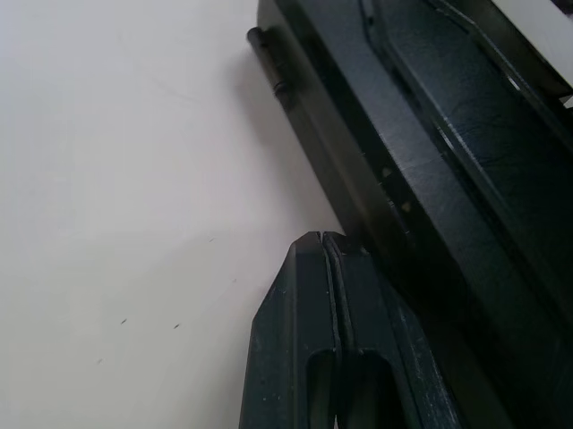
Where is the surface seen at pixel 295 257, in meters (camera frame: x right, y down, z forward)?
(0.002, 0.009, 0.074)

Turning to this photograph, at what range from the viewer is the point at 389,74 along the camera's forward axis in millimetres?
87

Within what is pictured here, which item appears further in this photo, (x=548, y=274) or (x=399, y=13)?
(x=399, y=13)

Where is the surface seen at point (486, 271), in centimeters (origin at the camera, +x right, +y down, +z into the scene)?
(3.9, 1.1, 6.9)

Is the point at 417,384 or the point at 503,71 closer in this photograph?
the point at 417,384

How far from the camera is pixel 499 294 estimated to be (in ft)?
0.221

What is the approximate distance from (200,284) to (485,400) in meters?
0.069

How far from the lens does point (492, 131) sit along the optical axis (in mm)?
85

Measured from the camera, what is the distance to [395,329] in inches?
2.42

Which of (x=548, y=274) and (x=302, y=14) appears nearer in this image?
(x=548, y=274)

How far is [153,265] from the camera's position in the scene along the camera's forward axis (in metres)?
0.095

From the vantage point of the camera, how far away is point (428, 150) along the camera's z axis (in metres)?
0.078

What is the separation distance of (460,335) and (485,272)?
0.014 metres

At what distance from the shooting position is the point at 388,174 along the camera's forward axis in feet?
0.254

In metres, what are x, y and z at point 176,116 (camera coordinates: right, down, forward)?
(-0.036, -0.033, 0.115)

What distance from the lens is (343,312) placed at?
0.063m

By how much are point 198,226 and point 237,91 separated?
0.172 ft

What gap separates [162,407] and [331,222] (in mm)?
66

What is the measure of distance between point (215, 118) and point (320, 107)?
4.0 centimetres

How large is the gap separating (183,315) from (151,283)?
1.2cm

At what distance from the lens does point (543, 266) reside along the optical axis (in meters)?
0.070
